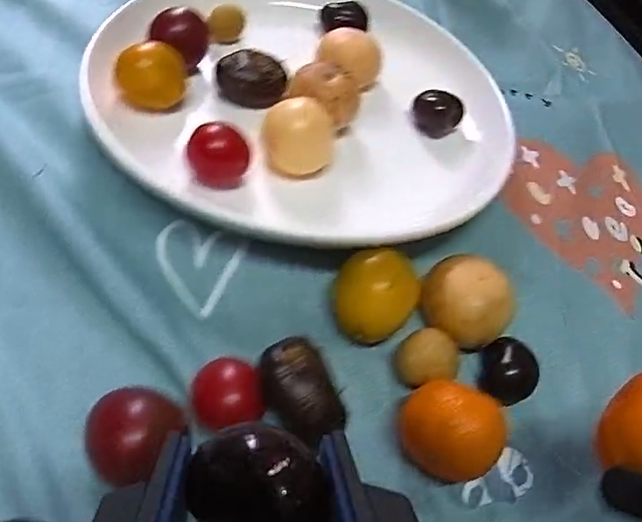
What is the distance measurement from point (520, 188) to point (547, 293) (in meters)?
0.07

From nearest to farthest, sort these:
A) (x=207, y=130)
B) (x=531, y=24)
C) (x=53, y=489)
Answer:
(x=53, y=489) → (x=207, y=130) → (x=531, y=24)

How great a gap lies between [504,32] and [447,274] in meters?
0.32

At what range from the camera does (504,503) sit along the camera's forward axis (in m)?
0.22

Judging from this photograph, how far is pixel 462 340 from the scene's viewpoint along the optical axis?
9.47 inches

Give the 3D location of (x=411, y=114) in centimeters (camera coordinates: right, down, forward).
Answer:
(5.9, -9.5, 33.6)

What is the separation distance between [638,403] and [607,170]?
0.27 m

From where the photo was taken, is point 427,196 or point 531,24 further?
point 531,24

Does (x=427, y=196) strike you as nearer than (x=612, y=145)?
Yes

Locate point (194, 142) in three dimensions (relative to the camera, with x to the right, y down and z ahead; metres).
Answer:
(-0.059, -0.058, 0.249)

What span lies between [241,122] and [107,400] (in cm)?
18.0

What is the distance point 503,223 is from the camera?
30.6 cm

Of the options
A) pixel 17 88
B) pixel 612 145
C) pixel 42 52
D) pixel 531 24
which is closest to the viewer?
pixel 17 88

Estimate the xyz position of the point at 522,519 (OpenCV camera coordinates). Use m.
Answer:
(0.095, 0.114, 0.213)

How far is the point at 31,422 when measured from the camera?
0.613 ft

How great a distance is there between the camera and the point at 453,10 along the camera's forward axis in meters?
0.45

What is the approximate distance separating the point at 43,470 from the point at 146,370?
0.06 m

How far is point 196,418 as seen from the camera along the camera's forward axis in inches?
7.79

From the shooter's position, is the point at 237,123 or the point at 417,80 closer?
the point at 237,123

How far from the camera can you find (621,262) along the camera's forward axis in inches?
12.66

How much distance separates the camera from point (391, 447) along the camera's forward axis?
0.22 m

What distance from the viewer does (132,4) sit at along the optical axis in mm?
306

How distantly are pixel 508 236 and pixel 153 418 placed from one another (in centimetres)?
22.2
